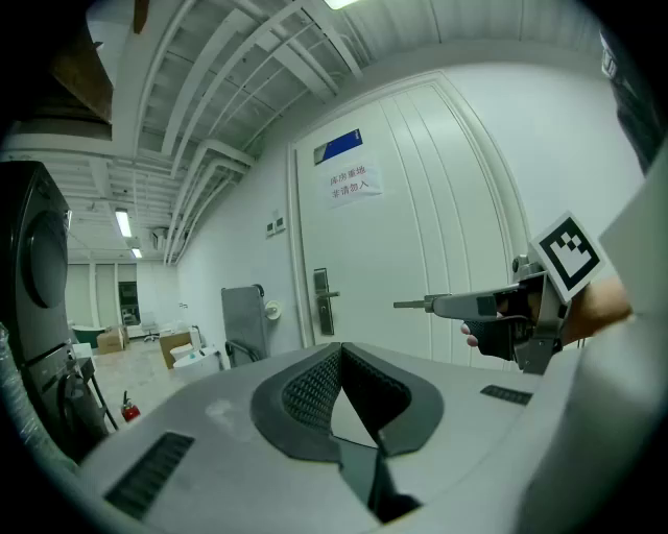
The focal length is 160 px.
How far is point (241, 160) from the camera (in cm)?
113.9
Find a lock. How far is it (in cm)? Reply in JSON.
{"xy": [321, 301], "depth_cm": 76.0}
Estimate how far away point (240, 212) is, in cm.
132.8
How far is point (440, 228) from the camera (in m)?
0.523
